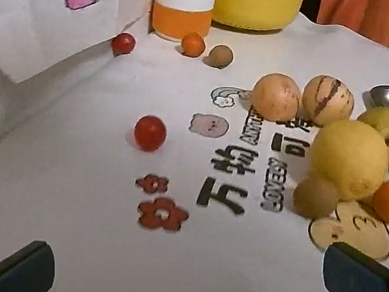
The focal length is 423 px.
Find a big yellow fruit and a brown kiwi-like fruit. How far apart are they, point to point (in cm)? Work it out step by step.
Big yellow fruit: pixel (347, 158), depth ≈ 26.8 cm
Brown kiwi-like fruit: pixel (316, 196), depth ≈ 26.3 cm
Gap in the image plane ≈ 3.3 cm
Depth gap = 26.8 - 26.3 = 0.5 cm
Straight-line distance = sqrt(gap in the image plane^2 + depth gap^2) = sqrt(3.3^2 + 0.5^2) = 3.3 cm
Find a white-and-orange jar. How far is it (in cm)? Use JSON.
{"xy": [186, 5], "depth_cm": 51.2}
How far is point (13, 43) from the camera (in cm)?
27.1
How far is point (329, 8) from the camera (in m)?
0.94
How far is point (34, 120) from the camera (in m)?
0.32
